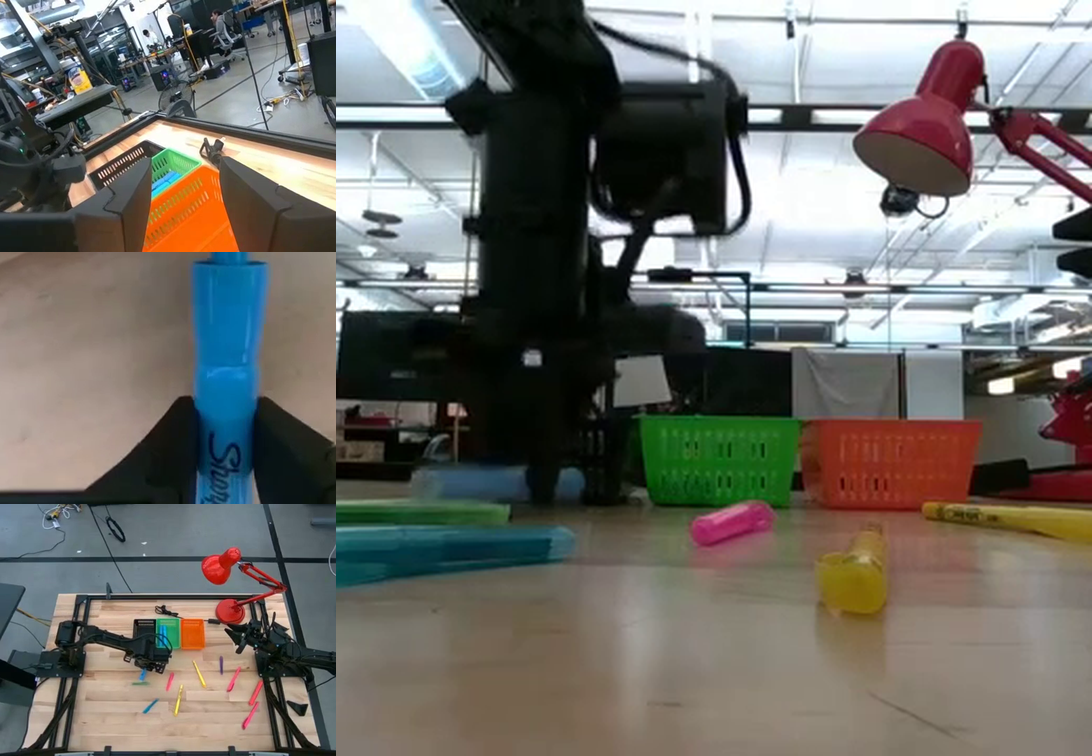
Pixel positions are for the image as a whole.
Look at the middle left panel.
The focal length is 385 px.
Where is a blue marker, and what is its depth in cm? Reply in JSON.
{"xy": [226, 329], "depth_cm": 8.8}
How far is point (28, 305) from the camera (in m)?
0.111
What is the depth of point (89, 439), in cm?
12.4
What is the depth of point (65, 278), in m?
0.109
